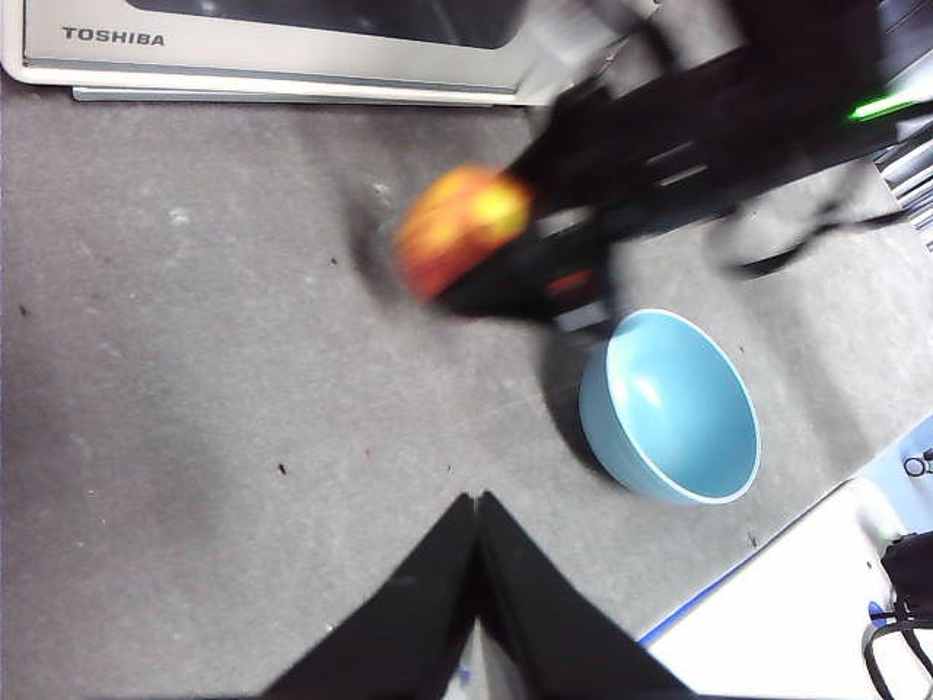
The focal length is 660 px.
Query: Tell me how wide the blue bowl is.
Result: 117mm
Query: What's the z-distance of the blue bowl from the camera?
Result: 453mm
